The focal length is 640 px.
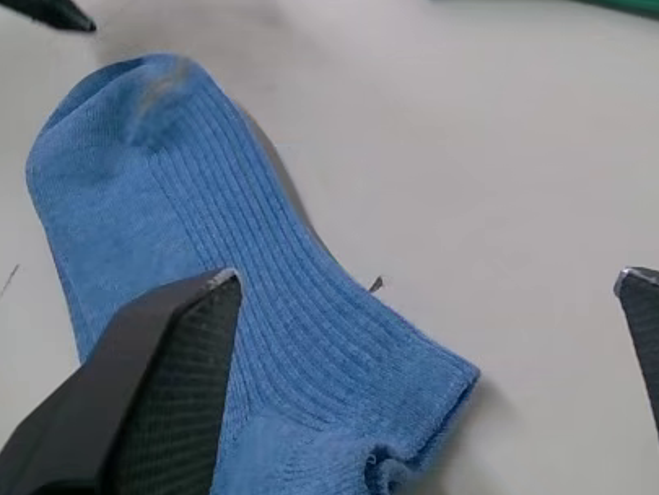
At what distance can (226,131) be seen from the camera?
240mm

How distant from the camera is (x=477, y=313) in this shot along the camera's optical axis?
0.570 feet

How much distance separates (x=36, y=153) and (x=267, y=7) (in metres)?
0.120

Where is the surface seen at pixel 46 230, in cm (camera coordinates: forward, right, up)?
(24.6, -10.6, 0.6)

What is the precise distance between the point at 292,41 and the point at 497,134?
0.111 metres

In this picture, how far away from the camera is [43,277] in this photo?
24.5cm

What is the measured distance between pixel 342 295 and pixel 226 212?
5.7 cm

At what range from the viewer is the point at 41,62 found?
1.115ft

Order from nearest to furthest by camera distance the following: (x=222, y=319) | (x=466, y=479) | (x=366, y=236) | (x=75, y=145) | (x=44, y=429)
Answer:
(x=44, y=429), (x=222, y=319), (x=466, y=479), (x=366, y=236), (x=75, y=145)

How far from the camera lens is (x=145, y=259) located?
221mm

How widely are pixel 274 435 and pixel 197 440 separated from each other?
8.7 cm

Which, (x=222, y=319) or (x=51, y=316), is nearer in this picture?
(x=222, y=319)

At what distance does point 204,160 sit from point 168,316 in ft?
0.540

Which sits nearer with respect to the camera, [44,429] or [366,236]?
[44,429]

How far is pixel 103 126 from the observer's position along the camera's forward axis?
0.838 feet

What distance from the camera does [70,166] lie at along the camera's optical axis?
0.846 feet

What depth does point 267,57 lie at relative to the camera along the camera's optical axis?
0.893 feet

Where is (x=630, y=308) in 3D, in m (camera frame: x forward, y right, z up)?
(0.099, 0.048, -0.010)

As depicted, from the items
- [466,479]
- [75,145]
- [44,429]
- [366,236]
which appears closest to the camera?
[44,429]

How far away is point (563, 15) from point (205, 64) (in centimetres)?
15.4

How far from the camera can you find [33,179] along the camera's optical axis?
0.835ft

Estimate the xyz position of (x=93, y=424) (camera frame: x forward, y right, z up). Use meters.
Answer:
(0.064, -0.023, -0.017)
